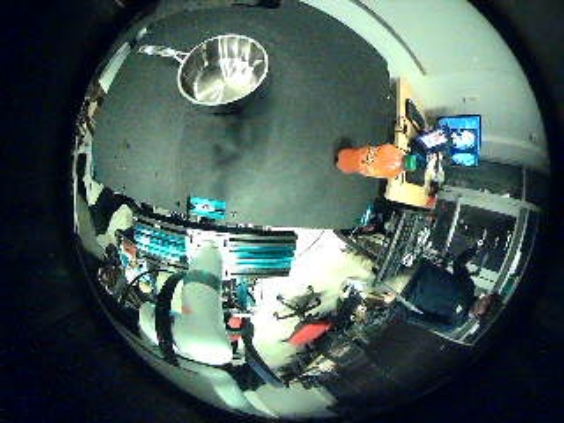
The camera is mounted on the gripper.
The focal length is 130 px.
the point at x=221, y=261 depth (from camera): 317 millimetres
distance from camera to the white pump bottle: White pump bottle not found
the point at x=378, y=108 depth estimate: 490 millimetres
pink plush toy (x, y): Not in view
